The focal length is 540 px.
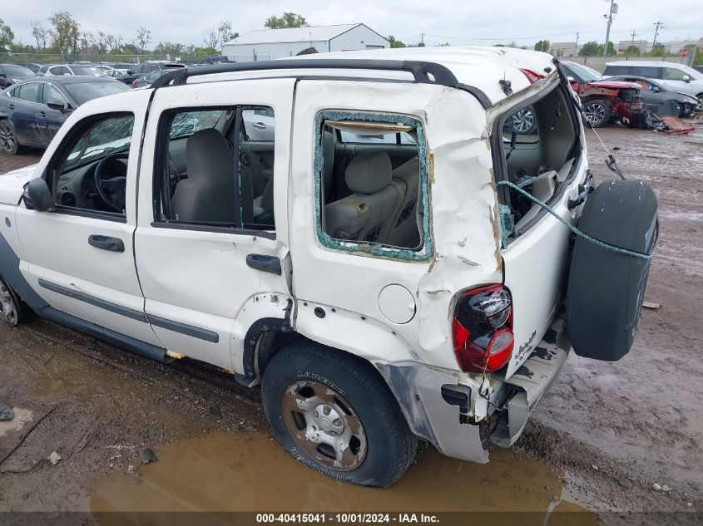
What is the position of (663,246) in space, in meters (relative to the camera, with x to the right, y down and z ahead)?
(3.45, -0.18, 5.92)

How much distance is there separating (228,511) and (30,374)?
198cm

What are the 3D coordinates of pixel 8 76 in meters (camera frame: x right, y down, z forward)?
(-13.26, -7.24, 20.73)

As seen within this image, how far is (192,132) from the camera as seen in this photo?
11.2 feet

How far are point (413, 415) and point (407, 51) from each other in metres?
1.91

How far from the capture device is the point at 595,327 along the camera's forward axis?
241 centimetres

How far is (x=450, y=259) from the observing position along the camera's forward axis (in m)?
2.03

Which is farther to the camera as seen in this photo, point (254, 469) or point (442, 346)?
point (254, 469)

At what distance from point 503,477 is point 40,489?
240 centimetres

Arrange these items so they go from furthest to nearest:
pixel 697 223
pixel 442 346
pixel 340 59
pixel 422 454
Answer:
pixel 697 223, pixel 422 454, pixel 340 59, pixel 442 346

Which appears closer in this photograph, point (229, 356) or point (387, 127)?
point (387, 127)

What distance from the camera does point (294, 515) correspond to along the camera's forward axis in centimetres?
264

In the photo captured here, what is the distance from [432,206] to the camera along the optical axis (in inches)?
80.4

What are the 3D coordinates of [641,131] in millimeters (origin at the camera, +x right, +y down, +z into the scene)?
(7717, -3494, 14250)

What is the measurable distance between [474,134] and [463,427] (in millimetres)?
1175

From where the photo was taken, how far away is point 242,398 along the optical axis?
135 inches

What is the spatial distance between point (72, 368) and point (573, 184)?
3.48 m

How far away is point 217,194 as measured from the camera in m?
2.95

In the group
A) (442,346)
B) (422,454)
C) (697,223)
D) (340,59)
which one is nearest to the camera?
(442,346)

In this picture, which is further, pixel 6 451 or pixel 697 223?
pixel 697 223

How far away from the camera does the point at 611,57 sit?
136 feet

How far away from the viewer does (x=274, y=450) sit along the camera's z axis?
9.93 ft

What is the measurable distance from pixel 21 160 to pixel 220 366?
990cm
